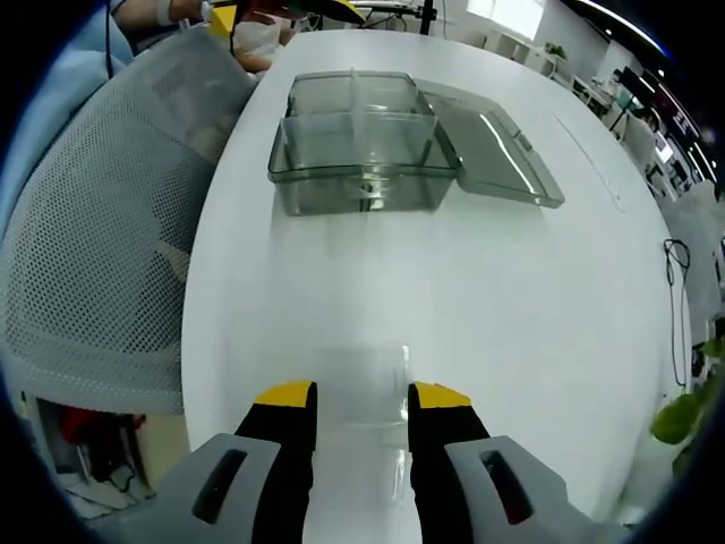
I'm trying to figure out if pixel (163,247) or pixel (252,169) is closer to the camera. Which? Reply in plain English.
Measured from the camera, the closer of pixel (163,247) and pixel (252,169) is pixel (163,247).

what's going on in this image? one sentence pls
a fisheye view past two yellow-tipped gripper fingers shows a white table with a see-through compartment box and its lid, a grey mesh chair to the left, part of a person at the top left and an office-like room in the background.

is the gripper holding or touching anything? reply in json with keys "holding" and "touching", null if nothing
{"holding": null, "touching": null}

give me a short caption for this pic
a clear divided box with its lid off sits on a white table in front of an open gripper.

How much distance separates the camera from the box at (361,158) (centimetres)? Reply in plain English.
In this image, the depth of the box at (361,158) is roughly 18.1 cm.

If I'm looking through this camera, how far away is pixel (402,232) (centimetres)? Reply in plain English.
The range from the camera to pixel (402,232) is 16.4 cm.

